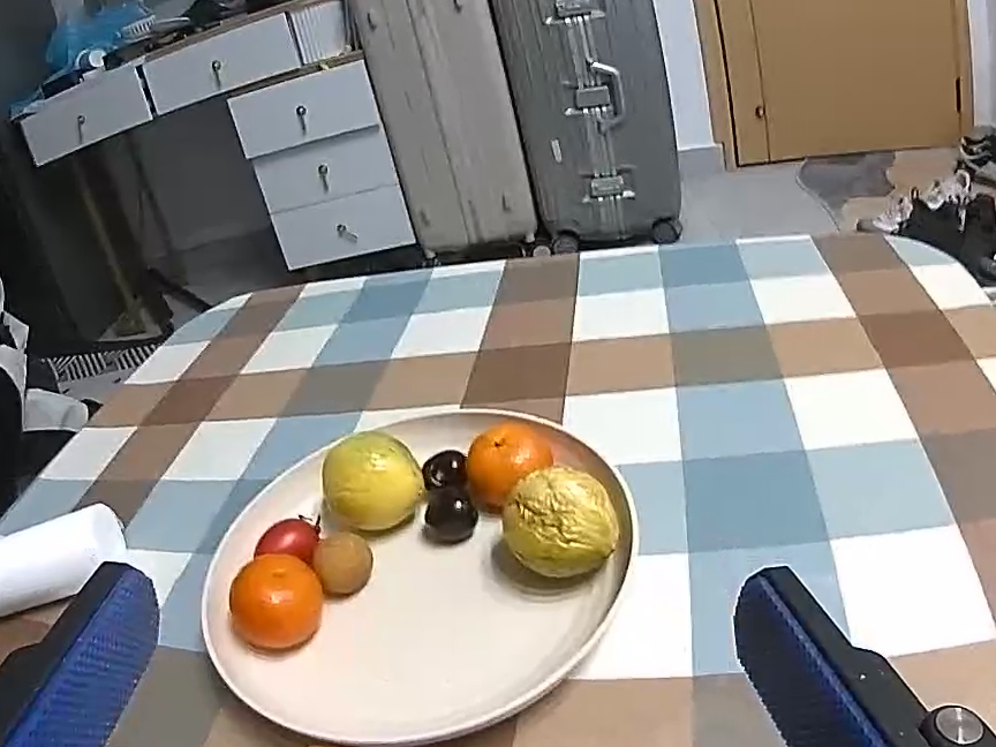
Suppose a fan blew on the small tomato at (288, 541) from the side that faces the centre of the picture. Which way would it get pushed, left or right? left
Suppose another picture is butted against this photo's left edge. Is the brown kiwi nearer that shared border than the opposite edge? yes
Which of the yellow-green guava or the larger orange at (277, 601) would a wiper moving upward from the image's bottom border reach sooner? the larger orange
